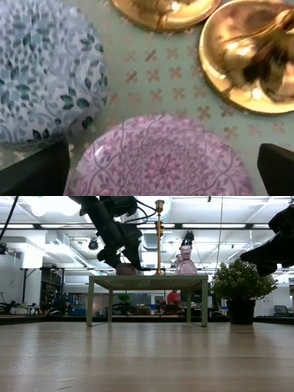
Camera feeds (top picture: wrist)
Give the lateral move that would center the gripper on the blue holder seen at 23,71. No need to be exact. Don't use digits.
left: five centimetres
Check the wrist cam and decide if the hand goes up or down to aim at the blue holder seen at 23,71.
up
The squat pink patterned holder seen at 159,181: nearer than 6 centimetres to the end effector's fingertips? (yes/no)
yes
